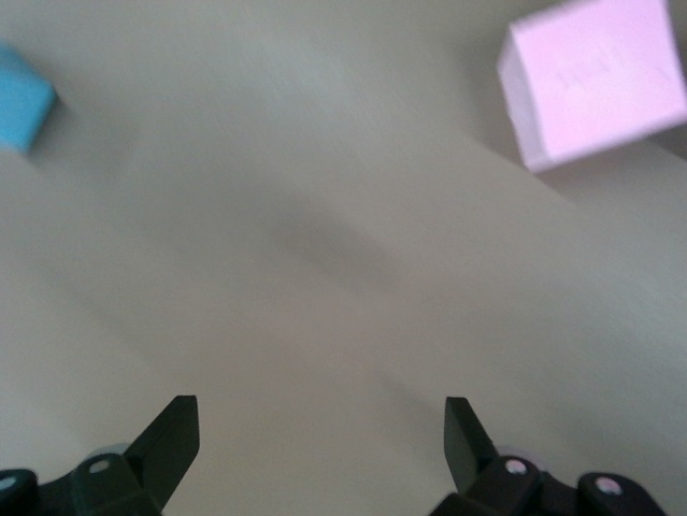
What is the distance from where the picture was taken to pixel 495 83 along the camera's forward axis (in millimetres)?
253

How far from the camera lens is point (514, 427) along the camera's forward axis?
0.894 ft

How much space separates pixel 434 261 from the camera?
274 mm

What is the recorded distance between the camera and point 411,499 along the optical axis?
297 millimetres

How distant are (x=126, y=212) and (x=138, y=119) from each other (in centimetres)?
7.2

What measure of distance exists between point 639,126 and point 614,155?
60mm

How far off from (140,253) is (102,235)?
3.8cm

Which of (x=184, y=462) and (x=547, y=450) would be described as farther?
(x=547, y=450)

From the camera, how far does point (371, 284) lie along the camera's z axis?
0.939 feet

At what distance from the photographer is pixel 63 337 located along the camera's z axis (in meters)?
0.36

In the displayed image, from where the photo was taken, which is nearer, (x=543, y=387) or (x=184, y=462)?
(x=184, y=462)

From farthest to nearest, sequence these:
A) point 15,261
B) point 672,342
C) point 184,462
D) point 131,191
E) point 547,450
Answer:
point 15,261
point 131,191
point 547,450
point 672,342
point 184,462

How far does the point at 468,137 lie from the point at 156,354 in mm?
289

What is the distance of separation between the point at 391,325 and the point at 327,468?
0.407 ft

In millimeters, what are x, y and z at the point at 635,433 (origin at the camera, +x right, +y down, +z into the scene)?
(182, 109, 254)

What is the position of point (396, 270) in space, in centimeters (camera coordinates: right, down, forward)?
(3.6, 0.8, 28.1)

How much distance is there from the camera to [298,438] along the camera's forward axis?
31.5 cm

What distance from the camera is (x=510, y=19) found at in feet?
0.81

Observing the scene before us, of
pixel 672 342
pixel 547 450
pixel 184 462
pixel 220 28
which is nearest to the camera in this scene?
pixel 184 462

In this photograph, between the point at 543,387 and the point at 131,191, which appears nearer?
the point at 543,387

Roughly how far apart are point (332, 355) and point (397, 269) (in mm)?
79

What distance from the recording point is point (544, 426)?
0.878 ft

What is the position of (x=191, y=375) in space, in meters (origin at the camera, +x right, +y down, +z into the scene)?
(-0.121, 0.094, 0.333)
